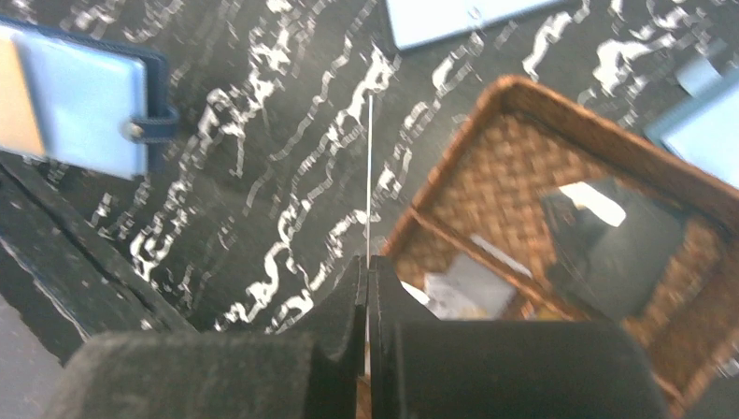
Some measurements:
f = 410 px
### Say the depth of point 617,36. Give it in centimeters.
From the lens, point 617,36 is about 30.2 cm away.

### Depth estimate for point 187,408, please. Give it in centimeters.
Along the camera's viewing axis, point 187,408 is 3.0 cm out.

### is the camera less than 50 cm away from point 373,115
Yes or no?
Yes.

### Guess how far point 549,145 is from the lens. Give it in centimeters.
The image puts point 549,145 at a depth of 31.2 cm.

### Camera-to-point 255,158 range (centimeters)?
The estimated depth of point 255,158 from the camera is 39.6 cm.

